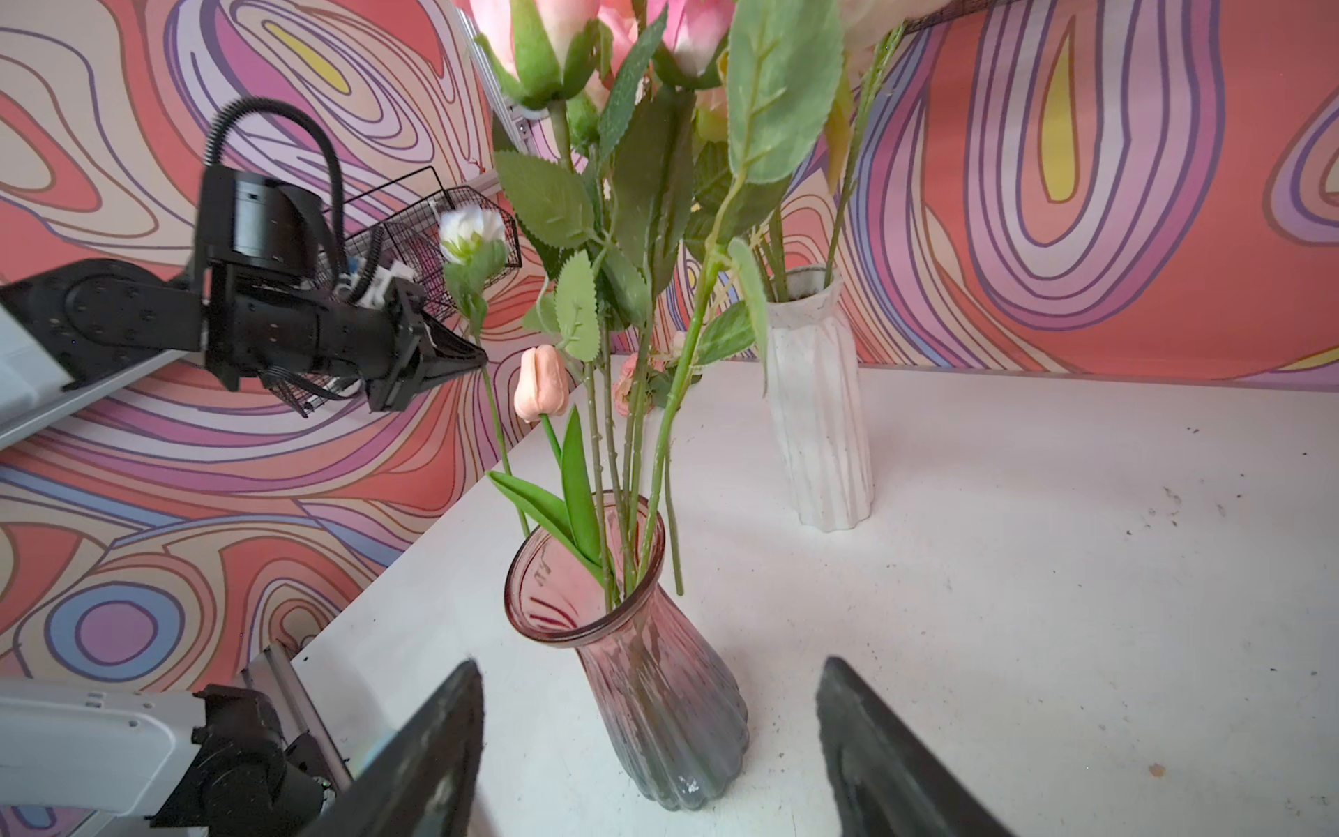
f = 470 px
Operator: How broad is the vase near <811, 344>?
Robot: about 0.076 m
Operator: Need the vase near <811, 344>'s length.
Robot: about 0.244 m
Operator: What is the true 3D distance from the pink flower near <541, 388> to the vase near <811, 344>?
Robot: about 0.219 m
